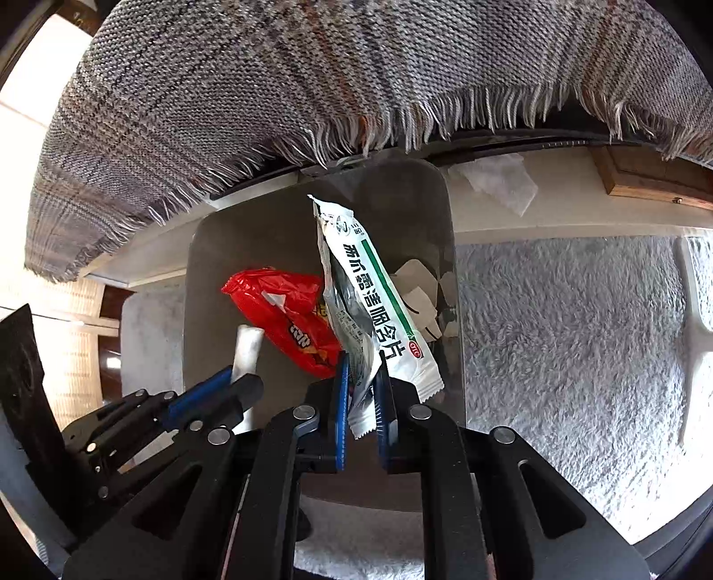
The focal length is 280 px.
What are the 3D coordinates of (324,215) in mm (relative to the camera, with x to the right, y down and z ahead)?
(-15, -37, 125)

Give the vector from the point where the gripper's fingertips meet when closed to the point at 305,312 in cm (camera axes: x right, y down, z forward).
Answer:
(-3.7, -2.3, 6.2)

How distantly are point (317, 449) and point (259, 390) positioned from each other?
3.27 inches

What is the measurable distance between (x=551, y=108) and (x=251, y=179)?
193 mm

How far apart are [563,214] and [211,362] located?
1.367 feet

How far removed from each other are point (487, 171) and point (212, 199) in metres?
0.317

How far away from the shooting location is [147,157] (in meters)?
0.115

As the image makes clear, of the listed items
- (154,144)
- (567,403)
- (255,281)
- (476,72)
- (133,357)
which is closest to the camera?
(476,72)

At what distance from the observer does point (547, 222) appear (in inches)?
10.89

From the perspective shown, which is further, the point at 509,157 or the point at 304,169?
the point at 509,157

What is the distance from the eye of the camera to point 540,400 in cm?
27.9

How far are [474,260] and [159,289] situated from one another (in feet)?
2.231

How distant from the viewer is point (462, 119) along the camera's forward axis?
0.112 meters

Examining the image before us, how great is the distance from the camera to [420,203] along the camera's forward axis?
0.141 meters

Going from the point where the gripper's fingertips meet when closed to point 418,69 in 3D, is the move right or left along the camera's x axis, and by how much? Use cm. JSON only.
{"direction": "right", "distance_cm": 2.4}

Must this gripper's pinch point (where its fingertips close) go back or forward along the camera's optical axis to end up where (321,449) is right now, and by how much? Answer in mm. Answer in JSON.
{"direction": "back", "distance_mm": 63}

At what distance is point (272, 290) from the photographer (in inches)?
7.42

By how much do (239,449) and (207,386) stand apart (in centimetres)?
7.8

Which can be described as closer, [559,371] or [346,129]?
[346,129]

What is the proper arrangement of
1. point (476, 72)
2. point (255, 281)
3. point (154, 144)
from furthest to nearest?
point (255, 281) → point (154, 144) → point (476, 72)

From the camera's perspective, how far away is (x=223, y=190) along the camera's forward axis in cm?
17.4

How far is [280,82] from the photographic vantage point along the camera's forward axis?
0.089 metres

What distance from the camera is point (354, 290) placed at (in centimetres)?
11.4

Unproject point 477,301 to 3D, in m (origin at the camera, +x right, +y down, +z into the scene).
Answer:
(0.157, 0.010, 0.329)

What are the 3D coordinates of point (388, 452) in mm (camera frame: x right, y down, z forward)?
(9, 44, 67)

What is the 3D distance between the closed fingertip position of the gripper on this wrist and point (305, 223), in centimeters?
9.8

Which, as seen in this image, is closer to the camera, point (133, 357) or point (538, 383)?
point (538, 383)
